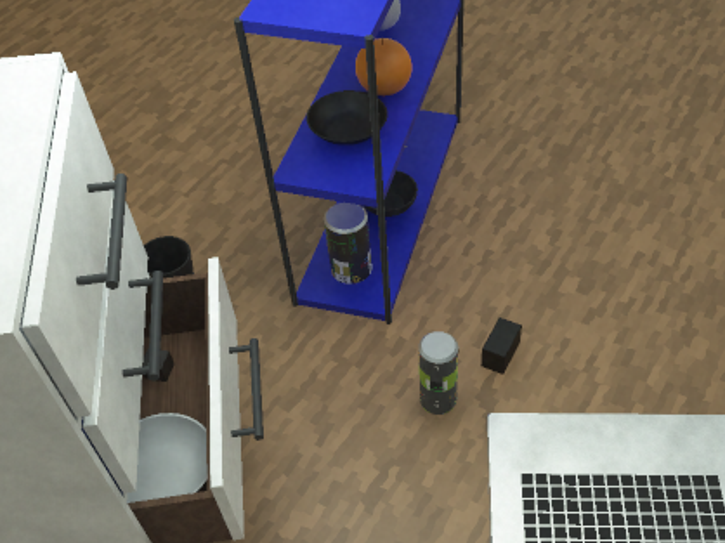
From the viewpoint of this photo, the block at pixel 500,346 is 4.0 ft away.
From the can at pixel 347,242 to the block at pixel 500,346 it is 0.9 ft.
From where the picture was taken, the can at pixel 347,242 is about 4.2 ft away.
